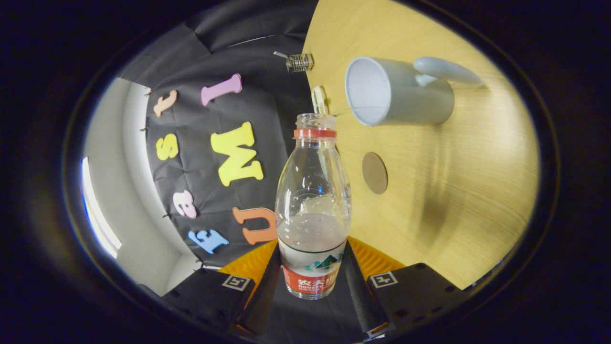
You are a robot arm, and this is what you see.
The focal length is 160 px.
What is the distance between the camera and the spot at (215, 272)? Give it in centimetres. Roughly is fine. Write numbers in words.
Seven centimetres

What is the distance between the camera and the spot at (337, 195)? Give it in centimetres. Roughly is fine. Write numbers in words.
Ten centimetres

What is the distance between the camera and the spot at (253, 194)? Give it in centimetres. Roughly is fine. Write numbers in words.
Eighty-five centimetres

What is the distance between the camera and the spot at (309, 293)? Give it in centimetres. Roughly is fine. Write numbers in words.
Twelve centimetres

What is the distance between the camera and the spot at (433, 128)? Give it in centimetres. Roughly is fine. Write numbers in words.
Fourteen centimetres

